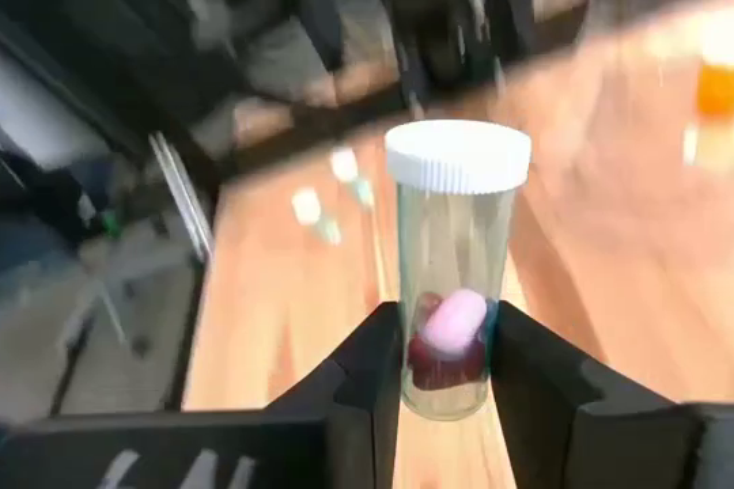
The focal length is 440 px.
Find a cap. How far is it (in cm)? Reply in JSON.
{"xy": [450, 156], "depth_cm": 7.0}
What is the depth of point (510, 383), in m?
0.085
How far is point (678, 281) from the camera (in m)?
0.332
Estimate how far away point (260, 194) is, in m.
0.591
